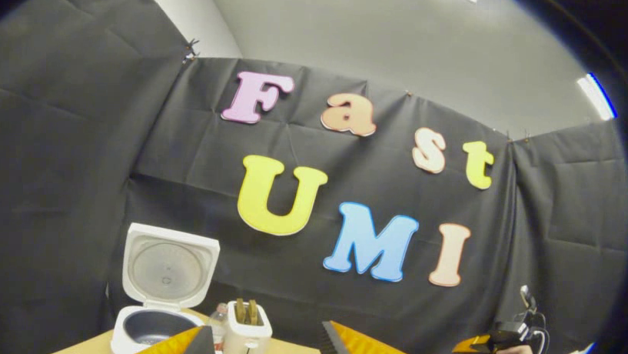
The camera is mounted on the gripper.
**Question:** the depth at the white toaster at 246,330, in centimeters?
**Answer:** 55.8 cm

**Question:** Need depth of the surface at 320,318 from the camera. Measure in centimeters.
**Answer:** 85.0 cm

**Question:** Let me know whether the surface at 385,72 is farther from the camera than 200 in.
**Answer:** Nope

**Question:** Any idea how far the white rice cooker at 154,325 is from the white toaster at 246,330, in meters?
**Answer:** 0.277 m

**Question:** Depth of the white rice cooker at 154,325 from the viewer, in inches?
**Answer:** 17.9 in

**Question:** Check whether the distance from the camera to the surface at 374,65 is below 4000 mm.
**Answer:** Yep

